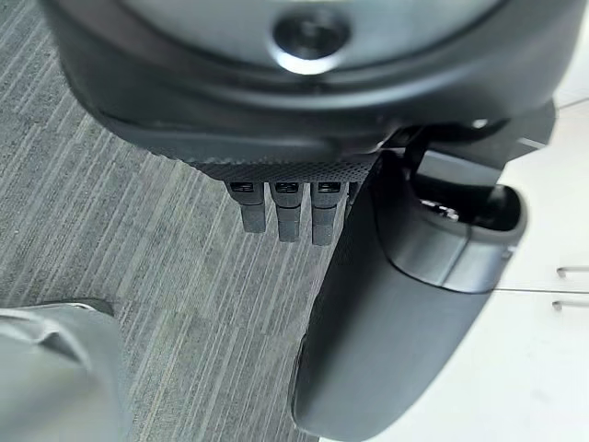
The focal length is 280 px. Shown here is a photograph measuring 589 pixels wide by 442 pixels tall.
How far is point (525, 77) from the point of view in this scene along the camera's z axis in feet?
0.153

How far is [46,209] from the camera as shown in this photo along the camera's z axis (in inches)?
16.77

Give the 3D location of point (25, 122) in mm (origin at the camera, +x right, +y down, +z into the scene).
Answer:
(-426, -163, 413)

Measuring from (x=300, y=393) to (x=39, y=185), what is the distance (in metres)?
0.545

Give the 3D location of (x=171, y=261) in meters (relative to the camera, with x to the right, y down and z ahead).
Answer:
(-0.255, 0.056, 0.523)

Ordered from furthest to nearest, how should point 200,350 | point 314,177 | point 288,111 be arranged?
point 200,350 > point 314,177 > point 288,111

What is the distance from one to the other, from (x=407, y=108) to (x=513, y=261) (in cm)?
60.1

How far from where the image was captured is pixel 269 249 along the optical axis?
25.55 inches

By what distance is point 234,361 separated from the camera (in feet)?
1.909

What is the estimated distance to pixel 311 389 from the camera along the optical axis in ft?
0.247

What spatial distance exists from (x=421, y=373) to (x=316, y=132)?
0.060 m

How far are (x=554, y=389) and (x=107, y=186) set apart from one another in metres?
0.779

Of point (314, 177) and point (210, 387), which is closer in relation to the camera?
point (314, 177)

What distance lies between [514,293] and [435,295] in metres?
0.573

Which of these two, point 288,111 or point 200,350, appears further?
point 200,350

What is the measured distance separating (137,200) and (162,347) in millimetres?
269

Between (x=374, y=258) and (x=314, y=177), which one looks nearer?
(x=374, y=258)

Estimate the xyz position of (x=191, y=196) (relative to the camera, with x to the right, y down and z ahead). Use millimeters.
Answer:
(-228, -68, 550)

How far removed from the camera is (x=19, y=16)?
411 millimetres

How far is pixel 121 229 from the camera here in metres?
0.479

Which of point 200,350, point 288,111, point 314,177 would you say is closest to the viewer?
point 288,111

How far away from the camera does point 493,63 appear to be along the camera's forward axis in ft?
0.144

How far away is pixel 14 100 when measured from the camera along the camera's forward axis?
40.6 cm
